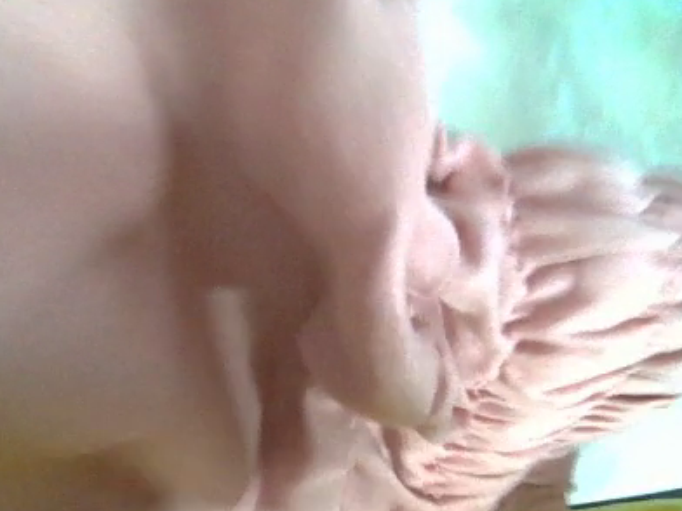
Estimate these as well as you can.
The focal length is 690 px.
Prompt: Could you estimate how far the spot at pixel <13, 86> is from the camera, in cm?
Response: Around 9.3 cm.

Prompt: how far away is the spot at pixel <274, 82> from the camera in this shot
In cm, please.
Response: It's 9.8 cm away.

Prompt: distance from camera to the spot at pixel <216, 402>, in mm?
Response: 101 mm, roughly.

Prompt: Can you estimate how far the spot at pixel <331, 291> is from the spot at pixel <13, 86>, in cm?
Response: They're about 5.4 cm apart.

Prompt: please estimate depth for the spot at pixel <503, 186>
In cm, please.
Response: Looks like 11.7 cm.

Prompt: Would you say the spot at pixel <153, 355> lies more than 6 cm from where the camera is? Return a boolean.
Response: True

